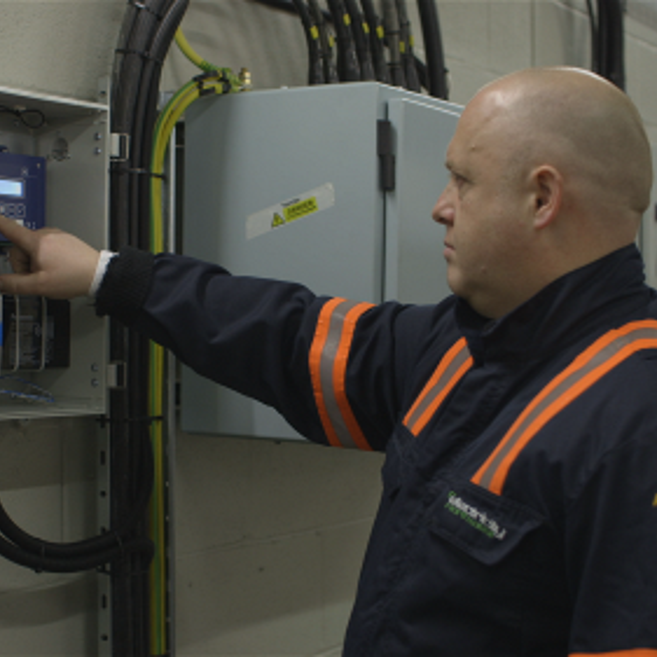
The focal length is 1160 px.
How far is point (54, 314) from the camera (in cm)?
173.6
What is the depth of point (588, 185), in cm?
132.0
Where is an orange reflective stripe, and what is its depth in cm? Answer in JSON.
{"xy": [578, 386], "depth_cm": 127.1}
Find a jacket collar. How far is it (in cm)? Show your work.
Pixel: (559, 309)
Edges: (468, 349), (644, 274)
Size in the image = sqrt((644 - 468)**2 + (349 - 274)**2) = 191 px
True size ~ 21.8 cm
Distance = focal length * true size / size in the image = 1160 * 21.8 / 191 = 132.4 cm
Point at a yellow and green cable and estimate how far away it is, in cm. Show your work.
Pixel: (157, 246)
Edges: (153, 648), (181, 31)
Size in the image = sqrt((181 - 153)**2 + (648 - 31)**2) = 618 px
True size ~ 97.9 cm
Distance = focal length * true size / size in the image = 1160 * 97.9 / 618 = 183.8 cm
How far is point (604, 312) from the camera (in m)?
1.326
